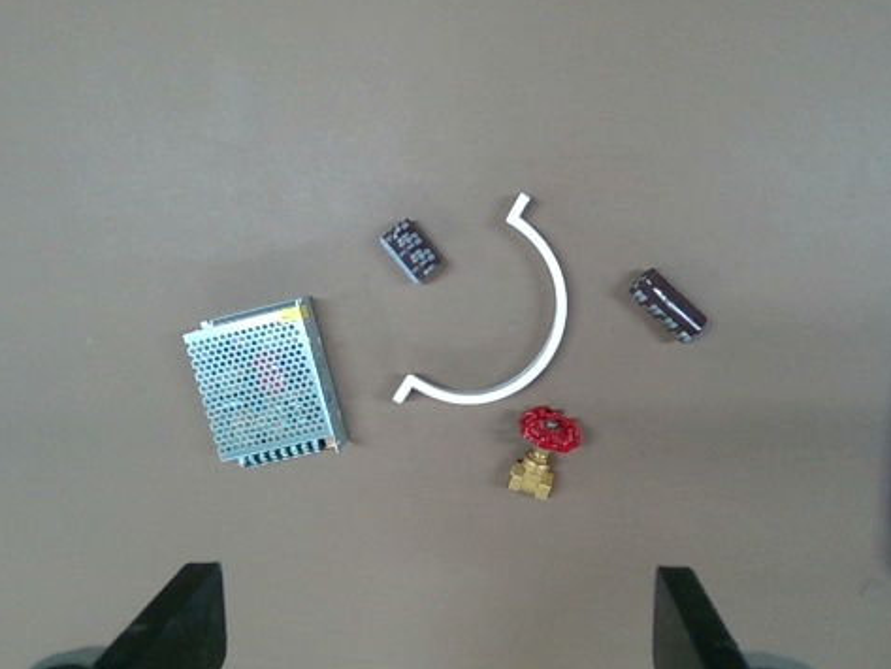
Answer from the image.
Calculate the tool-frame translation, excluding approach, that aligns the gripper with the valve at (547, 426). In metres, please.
0.061 m to the right, then 0.054 m down.
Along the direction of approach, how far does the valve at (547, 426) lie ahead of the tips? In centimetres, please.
42.8 cm.
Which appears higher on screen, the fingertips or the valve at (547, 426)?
The valve at (547, 426).
